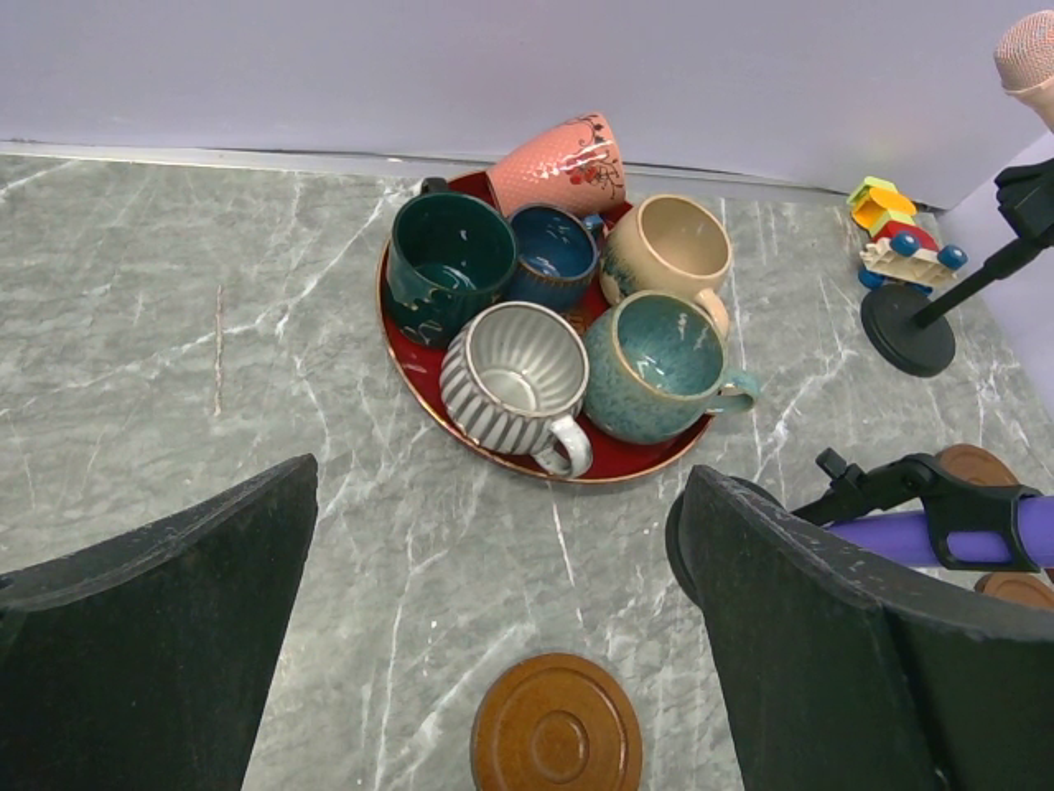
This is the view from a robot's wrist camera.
Q1. In the real world, how long is the pink cup located at (x=568, y=168)?
A1. 105mm

Q2. Give me the width of the pink cup located at (x=568, y=168), please.
A2. 68mm

Q3. Which is closest to the camera between the teal cup located at (x=634, y=336) and the brown coaster located at (x=554, y=725)?
A3. the brown coaster

Q4. Say the depth of the red plate.
A4. 493mm

Q5. i need the depth for the pink cup located at (x=568, y=168)
A5. 519mm

